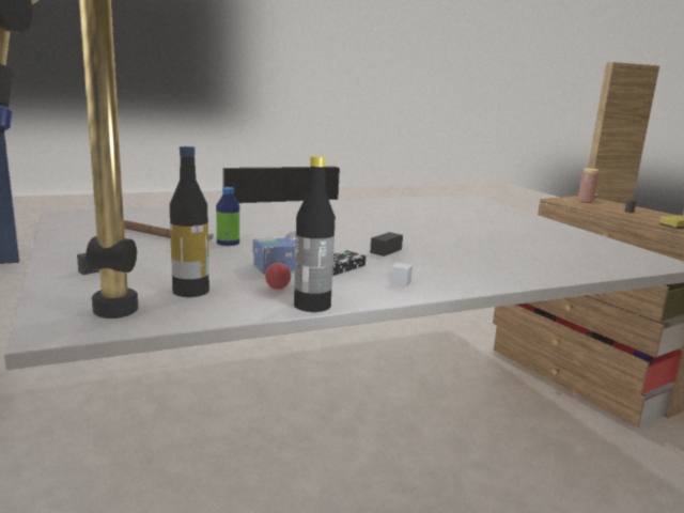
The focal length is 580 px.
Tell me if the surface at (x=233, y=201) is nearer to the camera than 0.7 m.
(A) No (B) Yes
(A) No
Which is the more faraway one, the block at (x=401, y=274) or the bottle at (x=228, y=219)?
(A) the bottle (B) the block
(A) the bottle
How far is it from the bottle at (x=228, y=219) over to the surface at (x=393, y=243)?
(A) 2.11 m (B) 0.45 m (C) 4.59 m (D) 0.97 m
(B) 0.45 m
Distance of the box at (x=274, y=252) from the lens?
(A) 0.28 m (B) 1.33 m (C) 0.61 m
(B) 1.33 m
